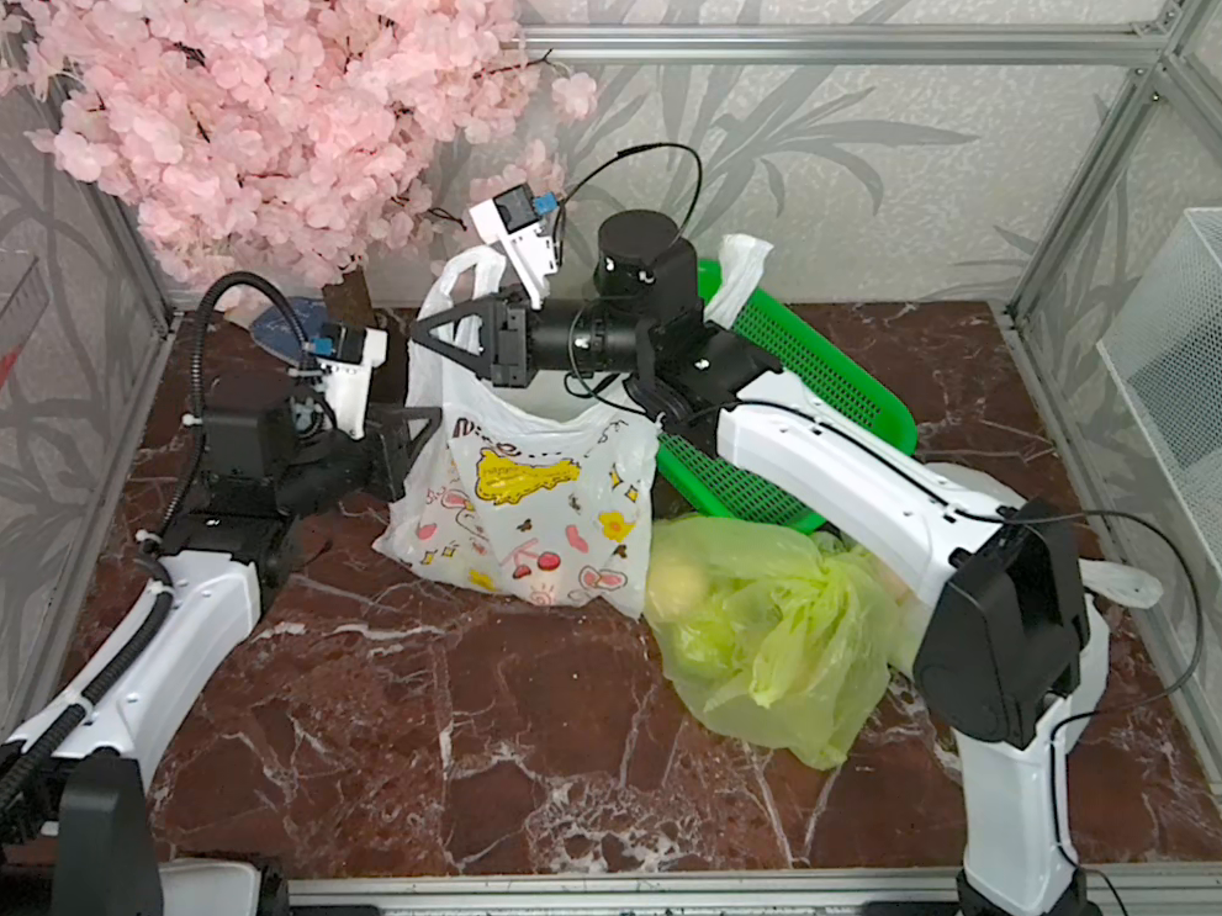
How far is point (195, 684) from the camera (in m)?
0.54
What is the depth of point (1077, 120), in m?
1.06
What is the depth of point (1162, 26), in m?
0.95
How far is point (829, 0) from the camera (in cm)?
95.5
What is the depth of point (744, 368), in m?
0.63
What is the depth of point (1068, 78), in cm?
101.6
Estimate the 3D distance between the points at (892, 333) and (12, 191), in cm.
106.4
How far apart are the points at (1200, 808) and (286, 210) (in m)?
0.99
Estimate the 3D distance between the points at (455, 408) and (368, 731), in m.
0.35
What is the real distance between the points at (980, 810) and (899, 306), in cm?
76.9
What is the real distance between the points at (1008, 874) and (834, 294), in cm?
79.6
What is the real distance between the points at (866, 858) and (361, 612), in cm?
53.2
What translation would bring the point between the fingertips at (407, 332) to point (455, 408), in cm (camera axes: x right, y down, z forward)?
3.4, 6.2, 4.1
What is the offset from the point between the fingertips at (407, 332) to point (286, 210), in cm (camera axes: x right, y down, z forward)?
-12.5, -11.6, 9.8
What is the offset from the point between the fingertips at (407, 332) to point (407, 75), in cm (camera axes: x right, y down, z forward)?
-0.3, -21.1, 2.1
